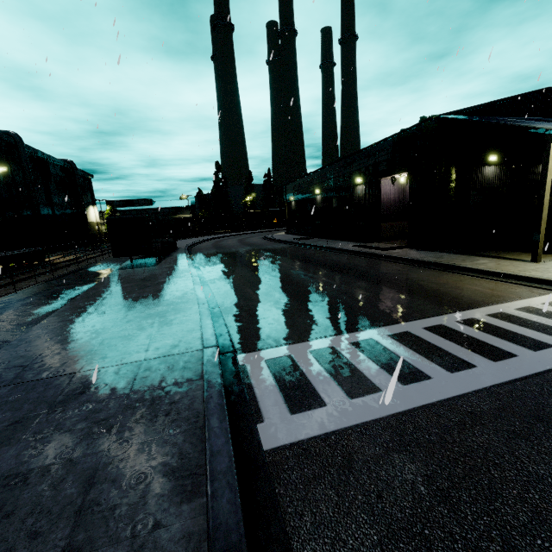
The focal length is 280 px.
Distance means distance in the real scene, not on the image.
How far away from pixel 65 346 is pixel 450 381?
8.71m

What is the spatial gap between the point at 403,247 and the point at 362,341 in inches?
589

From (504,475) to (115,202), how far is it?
3297 inches

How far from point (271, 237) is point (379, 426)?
37504mm

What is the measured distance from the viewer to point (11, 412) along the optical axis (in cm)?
454

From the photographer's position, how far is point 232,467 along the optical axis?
10.5 ft

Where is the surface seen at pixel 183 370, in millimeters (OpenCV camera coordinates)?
(-1831, 1865, 5449)

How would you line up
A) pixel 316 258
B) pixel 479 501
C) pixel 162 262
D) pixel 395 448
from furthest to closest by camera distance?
pixel 162 262, pixel 316 258, pixel 395 448, pixel 479 501

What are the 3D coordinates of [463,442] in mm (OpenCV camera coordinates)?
(2469, 2197, 3633)

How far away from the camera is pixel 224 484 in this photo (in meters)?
3.00

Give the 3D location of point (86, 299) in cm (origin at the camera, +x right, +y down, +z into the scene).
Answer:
(-803, 101, 1170)

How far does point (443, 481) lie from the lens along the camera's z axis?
3.14 m

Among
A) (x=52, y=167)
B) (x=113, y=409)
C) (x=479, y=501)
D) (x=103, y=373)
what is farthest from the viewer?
(x=52, y=167)

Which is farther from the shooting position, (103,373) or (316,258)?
(316,258)

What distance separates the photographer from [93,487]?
10.2 ft

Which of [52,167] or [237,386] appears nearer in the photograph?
[237,386]

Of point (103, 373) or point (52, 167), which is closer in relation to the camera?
point (103, 373)

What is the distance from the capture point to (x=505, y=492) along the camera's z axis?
297 cm

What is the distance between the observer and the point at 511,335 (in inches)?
253

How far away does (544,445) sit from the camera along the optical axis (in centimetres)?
351

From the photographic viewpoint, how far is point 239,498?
2836 millimetres

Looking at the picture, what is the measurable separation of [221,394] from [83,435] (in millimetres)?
1958

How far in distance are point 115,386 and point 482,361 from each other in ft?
23.1
